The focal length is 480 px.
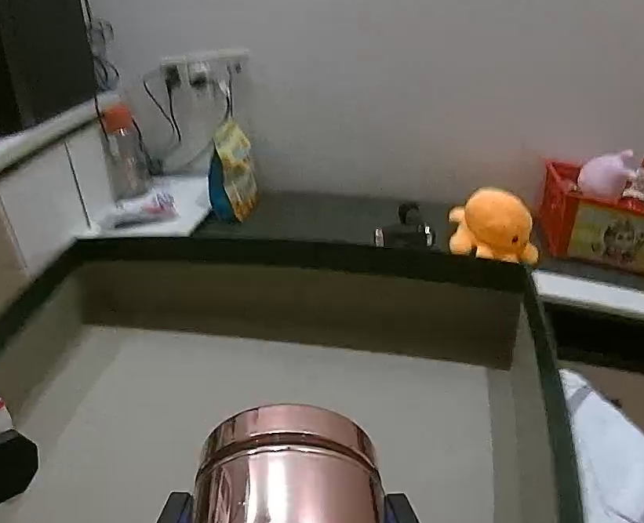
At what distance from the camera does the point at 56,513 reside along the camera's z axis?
0.174 m

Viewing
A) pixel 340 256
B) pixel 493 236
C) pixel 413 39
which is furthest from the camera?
pixel 413 39

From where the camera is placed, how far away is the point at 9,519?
0.168m

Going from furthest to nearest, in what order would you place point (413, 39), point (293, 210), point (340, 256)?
1. point (293, 210)
2. point (413, 39)
3. point (340, 256)

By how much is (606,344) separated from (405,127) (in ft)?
2.227

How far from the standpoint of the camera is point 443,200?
1237mm

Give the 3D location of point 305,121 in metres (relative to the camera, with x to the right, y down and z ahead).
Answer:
(-0.036, -0.363, 1.206)

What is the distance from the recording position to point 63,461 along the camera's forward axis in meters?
0.200

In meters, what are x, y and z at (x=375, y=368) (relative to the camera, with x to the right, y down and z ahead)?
(0.029, 0.057, 0.256)

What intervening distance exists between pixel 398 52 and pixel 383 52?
0.035 metres

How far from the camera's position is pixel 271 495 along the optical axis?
0.280 feet

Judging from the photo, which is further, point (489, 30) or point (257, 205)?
point (257, 205)

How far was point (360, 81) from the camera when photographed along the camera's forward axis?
1.125 metres

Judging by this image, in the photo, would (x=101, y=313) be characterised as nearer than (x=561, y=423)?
No

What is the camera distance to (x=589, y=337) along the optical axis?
899 millimetres

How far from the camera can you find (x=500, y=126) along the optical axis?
3.628ft

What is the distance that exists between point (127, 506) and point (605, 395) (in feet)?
3.424

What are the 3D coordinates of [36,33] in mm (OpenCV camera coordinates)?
(-637, -593, 917)

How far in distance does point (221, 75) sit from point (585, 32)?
0.892 metres

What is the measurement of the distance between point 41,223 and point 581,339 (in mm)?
1193

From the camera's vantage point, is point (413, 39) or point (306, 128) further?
point (306, 128)

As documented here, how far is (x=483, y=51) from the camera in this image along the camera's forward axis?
1024 millimetres

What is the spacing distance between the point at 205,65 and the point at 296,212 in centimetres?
45.9
